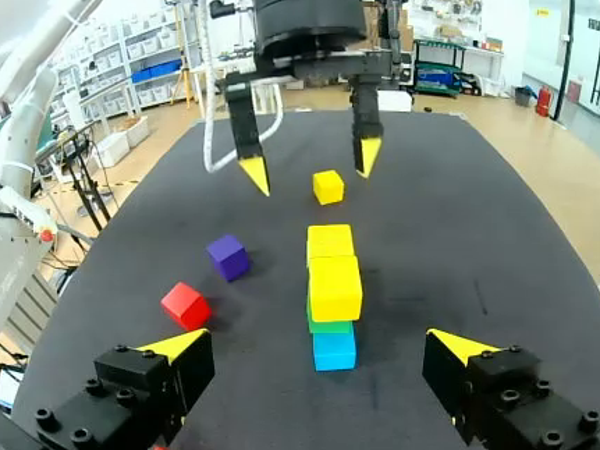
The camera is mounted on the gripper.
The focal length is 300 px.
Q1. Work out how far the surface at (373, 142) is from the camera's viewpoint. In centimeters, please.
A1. about 24.9 cm

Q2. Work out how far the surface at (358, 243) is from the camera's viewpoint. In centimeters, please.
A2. about 31.9 cm

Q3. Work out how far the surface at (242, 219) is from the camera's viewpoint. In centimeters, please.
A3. about 37.2 cm

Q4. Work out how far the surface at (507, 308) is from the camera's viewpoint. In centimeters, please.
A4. about 22.4 cm

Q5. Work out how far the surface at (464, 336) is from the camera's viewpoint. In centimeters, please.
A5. about 21.4 cm

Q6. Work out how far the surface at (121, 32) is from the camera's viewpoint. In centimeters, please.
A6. about 311.9 cm

